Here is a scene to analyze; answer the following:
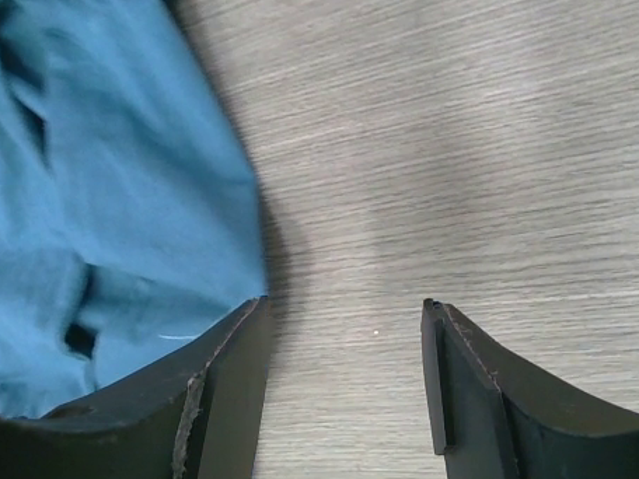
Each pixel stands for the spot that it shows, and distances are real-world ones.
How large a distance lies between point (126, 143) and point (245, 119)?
0.061m

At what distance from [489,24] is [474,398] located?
161 millimetres

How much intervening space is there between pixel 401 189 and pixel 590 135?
0.076m

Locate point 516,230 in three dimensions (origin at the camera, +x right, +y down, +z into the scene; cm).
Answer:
(7.8, -0.4, 21.3)

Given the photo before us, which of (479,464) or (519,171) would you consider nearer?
(479,464)

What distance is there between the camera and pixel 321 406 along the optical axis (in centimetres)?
26.3

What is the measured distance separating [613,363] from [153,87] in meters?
0.236

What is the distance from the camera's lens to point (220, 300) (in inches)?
10.14

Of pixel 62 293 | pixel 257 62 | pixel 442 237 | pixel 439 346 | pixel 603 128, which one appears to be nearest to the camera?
pixel 439 346

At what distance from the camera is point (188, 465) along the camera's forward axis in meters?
0.081

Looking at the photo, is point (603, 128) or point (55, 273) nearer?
point (603, 128)

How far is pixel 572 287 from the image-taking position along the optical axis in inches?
8.18

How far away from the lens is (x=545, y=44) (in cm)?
19.8

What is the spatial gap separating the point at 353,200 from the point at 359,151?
21 millimetres

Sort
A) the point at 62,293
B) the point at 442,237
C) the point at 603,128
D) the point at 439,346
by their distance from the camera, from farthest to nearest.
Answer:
the point at 62,293 → the point at 442,237 → the point at 603,128 → the point at 439,346

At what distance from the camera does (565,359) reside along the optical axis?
0.699ft

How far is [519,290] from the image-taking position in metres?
0.216

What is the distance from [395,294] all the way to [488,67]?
0.100 metres

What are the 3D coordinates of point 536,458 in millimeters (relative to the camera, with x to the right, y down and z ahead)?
(25, 25, 61)

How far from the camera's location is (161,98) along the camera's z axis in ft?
0.874

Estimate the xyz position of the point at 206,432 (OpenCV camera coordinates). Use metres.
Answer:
(-0.018, 0.031, 0.090)

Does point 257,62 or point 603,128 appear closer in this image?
point 603,128

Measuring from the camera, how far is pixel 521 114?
0.205 m
